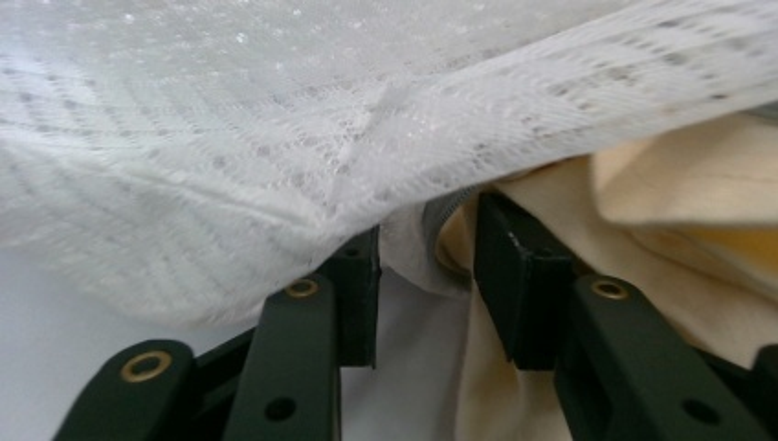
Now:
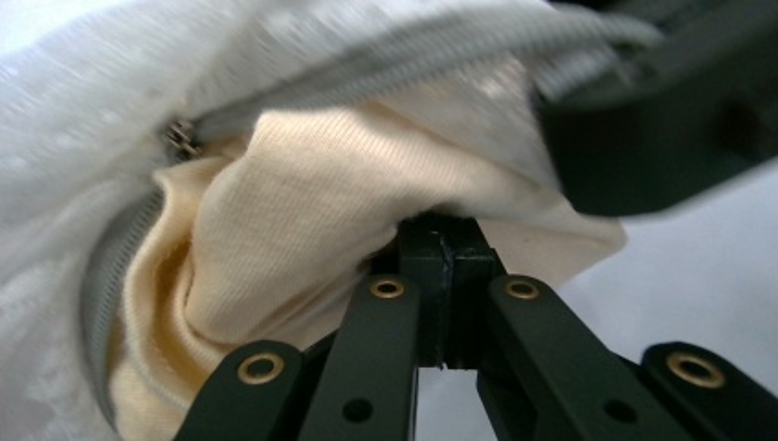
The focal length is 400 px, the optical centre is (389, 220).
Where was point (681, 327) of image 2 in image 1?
out of view
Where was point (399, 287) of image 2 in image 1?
on the gripper
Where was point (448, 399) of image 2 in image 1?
hidden
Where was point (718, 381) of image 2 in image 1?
on the gripper
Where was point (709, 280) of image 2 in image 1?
out of view
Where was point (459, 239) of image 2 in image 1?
on the gripper
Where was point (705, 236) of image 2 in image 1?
out of view
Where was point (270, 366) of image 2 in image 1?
on the gripper
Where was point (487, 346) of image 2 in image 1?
on the gripper
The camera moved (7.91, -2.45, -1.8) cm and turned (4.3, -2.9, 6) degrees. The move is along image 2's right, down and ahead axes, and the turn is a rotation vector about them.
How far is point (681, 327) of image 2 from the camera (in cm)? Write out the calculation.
Same point in image 1: out of view, so can't triangulate
Depth: about 18.9 cm
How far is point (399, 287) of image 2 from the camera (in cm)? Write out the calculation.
Same point in image 1: it moves with the camera, so can't triangulate
Depth: about 7.4 cm
